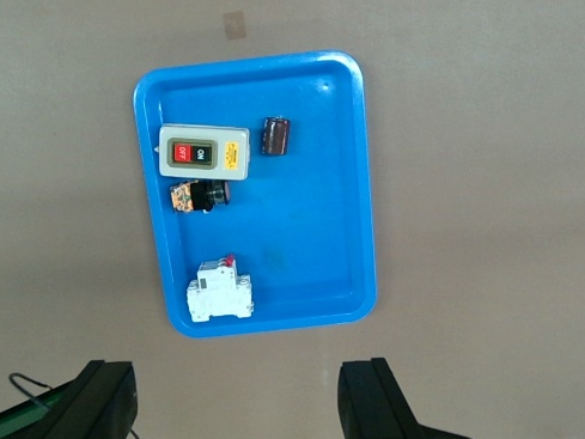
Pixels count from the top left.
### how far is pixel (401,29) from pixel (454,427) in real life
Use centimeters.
About 54.6 cm, straight-line.

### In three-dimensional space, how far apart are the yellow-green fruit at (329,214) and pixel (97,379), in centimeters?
The camera can't see the yellow-green fruit from here.

